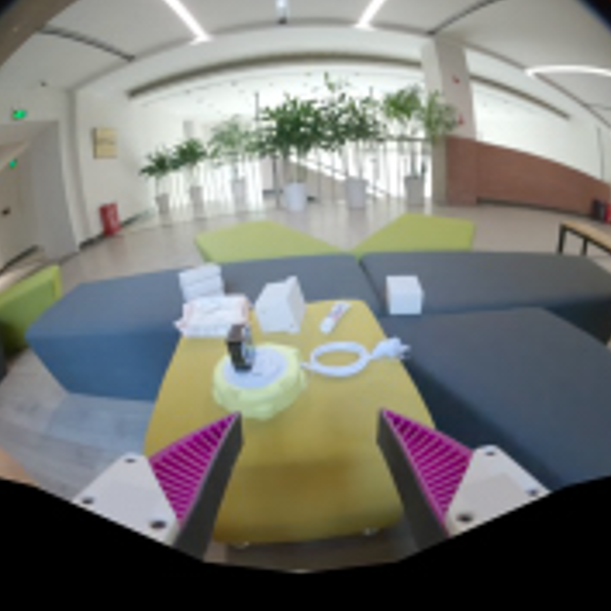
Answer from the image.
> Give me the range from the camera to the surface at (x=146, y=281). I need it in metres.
1.06 metres
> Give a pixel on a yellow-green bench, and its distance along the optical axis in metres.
(x=302, y=467), 0.34 metres
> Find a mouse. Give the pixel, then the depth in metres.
I'd need a view that shows the mouse, and this one doesn't.
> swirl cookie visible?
no
